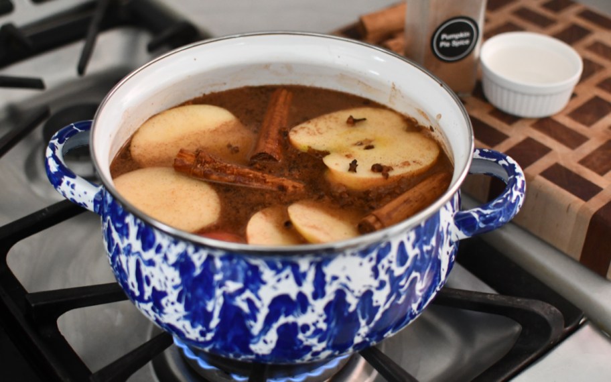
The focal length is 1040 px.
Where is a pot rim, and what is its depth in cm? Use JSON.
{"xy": [290, 248], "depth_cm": 46.7}
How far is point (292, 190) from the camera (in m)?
0.573
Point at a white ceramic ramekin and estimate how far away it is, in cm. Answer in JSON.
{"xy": [529, 74], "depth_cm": 73.4}
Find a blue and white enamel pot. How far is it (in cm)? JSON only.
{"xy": [297, 274], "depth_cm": 48.2}
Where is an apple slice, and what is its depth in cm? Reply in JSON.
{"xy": [366, 146], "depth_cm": 60.0}
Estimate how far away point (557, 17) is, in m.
0.800
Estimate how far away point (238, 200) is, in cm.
56.8
